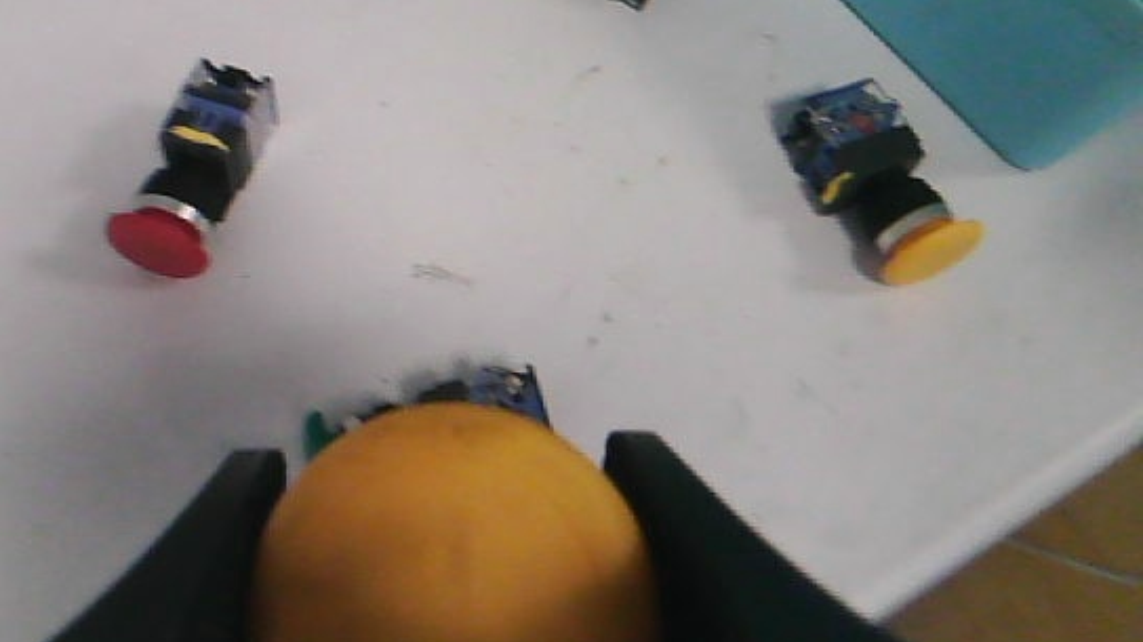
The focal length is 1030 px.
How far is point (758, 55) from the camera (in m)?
0.447
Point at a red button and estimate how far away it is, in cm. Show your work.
Position in the image: (154, 238)
Opposite edges: (108, 221), (210, 261)
Apparent size = √((210 - 108)² + (261 - 221)²) = 110 px
Physical size ≈ 3.6 cm
Distance = focal length × physical size / apparent size = 1030 × 3.6 / 110 = 33.7 cm
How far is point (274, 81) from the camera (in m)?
0.424
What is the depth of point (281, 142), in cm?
40.9
